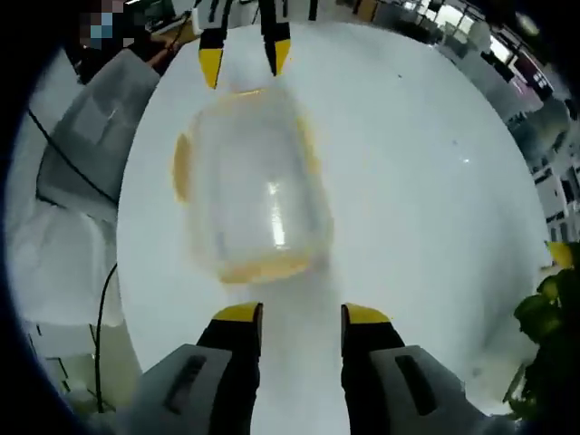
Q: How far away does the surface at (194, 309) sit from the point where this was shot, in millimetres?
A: 172 millimetres
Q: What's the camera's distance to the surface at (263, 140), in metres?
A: 0.233 metres
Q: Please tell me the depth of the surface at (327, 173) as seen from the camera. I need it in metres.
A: 0.221 metres
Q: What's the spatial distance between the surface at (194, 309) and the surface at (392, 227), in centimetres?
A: 24.3 centimetres
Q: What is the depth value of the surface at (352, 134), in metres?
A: 0.240 metres
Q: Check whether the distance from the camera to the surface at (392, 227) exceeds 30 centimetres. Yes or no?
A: No
